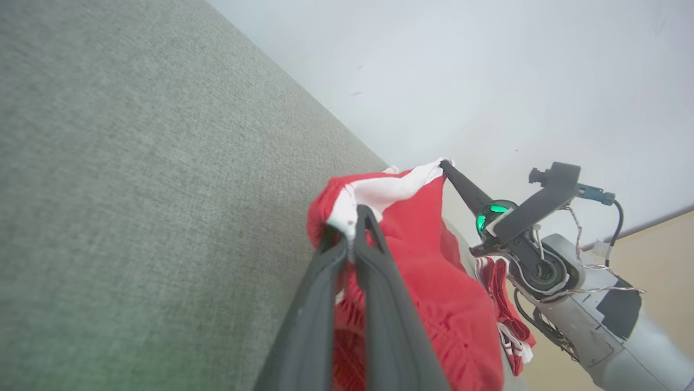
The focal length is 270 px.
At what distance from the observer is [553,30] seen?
415 millimetres

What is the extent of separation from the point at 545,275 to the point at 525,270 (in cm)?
1.7

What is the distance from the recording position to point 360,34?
0.390 m

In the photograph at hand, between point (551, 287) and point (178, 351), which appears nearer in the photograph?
point (178, 351)

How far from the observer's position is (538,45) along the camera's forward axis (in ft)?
1.423

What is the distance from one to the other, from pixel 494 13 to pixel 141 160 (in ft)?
1.660

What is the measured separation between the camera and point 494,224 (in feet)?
0.897

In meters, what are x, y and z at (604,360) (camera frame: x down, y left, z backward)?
(0.133, -0.221, -0.210)

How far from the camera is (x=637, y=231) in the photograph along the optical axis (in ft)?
3.333

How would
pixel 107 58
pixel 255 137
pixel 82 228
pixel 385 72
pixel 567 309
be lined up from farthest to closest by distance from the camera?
pixel 385 72
pixel 567 309
pixel 255 137
pixel 107 58
pixel 82 228

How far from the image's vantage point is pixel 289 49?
0.392 meters

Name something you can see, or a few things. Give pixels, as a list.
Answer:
- garment [434, 293]

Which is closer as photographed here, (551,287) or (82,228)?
(82,228)

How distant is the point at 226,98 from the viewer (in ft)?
0.517

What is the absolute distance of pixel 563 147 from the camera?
0.634 m

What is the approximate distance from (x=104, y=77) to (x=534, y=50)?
58.5 centimetres

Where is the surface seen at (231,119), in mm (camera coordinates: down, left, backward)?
(-51, 69, -151)

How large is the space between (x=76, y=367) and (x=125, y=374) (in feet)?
0.040
